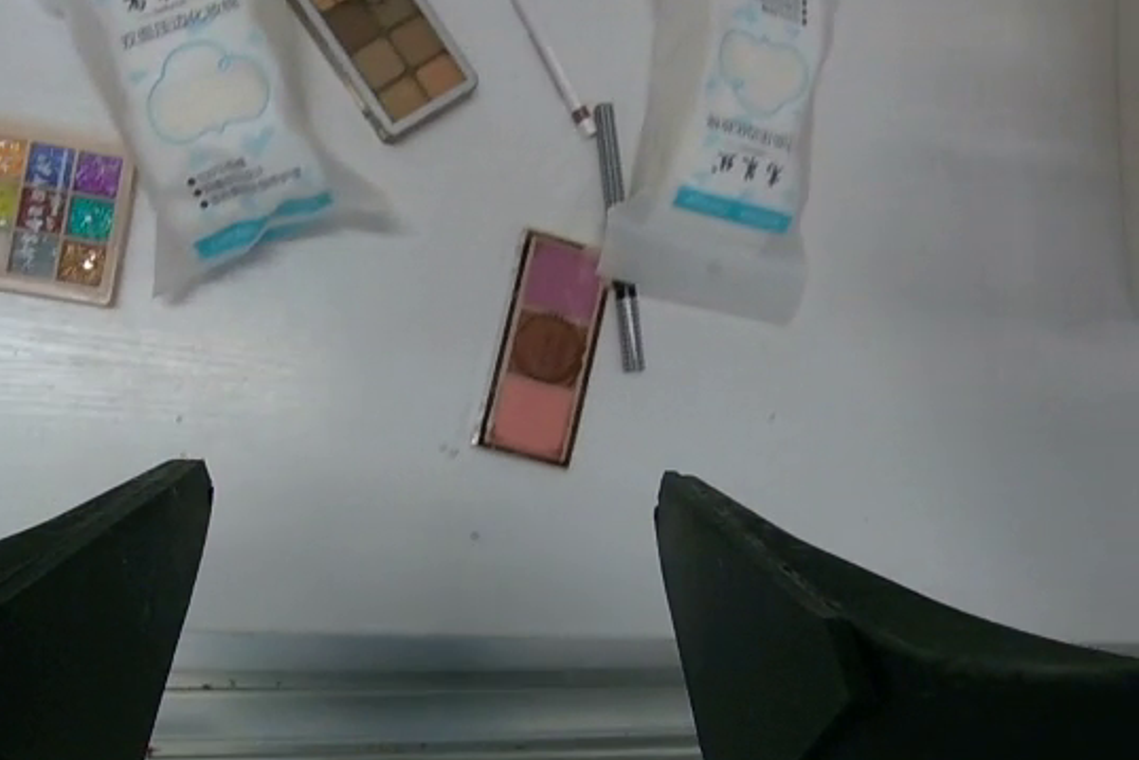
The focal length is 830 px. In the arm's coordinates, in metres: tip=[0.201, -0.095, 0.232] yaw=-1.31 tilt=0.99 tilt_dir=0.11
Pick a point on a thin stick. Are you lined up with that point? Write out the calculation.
Thin stick: at (526, 13)
Where the gripper would land if lowered straight down: (329, 475)
Offset right in the image ≈ 0.086 m
Offset up in the image ≈ 0.221 m
Image right, in the arm's axes = (cos(yaw), sin(yaw)) = (cos(-1.31), sin(-1.31)) = (0.258, -0.966)
Image up, in the arm's axes = (-sin(yaw), cos(yaw)) = (0.966, 0.258)
Move = offset right × image right + offset up × image up = 0.086 × (0.258, -0.966) + 0.221 × (0.966, 0.258) = (0.236, -0.026) m
Goal = tip + move = (0.201, -0.095) + (0.236, -0.026) = (0.437, -0.121) m
Distance to move = √(0.236² + (-0.026)²) = 0.237 m
Lined up (within 0.02 m)? 0.237 ≥ 0.02, so no
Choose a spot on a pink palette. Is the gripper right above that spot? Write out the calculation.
Pink palette: at (547, 348)
Where the gripper would land if lowered straight down: (329, 475)
Offset right in the image ≈ 0.098 m
Offset up in the image ≈ 0.060 m
Image right, in the arm's axes = (cos(yaw), sin(yaw)) = (cos(-1.31), sin(-1.31)) = (0.258, -0.966)
Image up, in the arm's axes = (-sin(yaw), cos(yaw)) = (0.966, 0.258)
Move = offset right × image right + offset up × image up = 0.098 × (0.258, -0.966) + 0.060 × (0.966, 0.258) = (0.083, -0.079) m
Goal = tip + move = (0.201, -0.095) + (0.083, -0.079) = (0.284, -0.174) m
Distance to move = √(0.083² + (-0.079)²) = 0.115 m
Lined up (within 0.02 m)? 0.115 ≥ 0.02, so no
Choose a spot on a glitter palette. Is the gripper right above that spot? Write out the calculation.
Glitter palette: at (28, 206)
Where the gripper would land if lowered straight down: (329, 475)
Offset right in the image ≈ -0.128 m
Offset up in the image ≈ 0.110 m
Image right, in the arm's axes = (cos(yaw), sin(yaw)) = (cos(-1.31), sin(-1.31)) = (0.258, -0.966)
Image up, in the arm's axes = (-sin(yaw), cos(yaw)) = (0.966, 0.258)
Move = offset right × image right + offset up × image up = -0.128 × (0.258, -0.966) + 0.110 × (0.966, 0.258) = (0.073, 0.152) m
Goal = tip + move = (0.201, -0.095) + (0.073, 0.152) = (0.274, 0.057) m
Distance to move = √(0.073² + 0.152²) = 0.169 m
Lined up (within 0.02 m)? 0.169 ≥ 0.02, so no
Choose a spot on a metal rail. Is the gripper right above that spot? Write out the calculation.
Metal rail: at (420, 722)
Where the gripper would land if lowered straight down: (329, 475)
Offset right in the image ≈ 0.043 m
Offset up in the image ≈ -0.110 m
Image right, in the arm's axes = (cos(yaw), sin(yaw)) = (cos(-1.31), sin(-1.31)) = (0.258, -0.966)
Image up, in the arm's axes = (-sin(yaw), cos(yaw)) = (0.966, 0.258)
Move = offset right × image right + offset up × image up = 0.043 × (0.258, -0.966) + (-0.110) × (0.966, 0.258) = (-0.095, -0.070) m
Goal = tip + move = (0.201, -0.095) + (-0.095, -0.070) = (0.106, -0.165) m
Distance to move = √((-0.095)² + (-0.070)²) = 0.118 m
Lined up (within 0.02 m)? 0.118 ≥ 0.02, so no
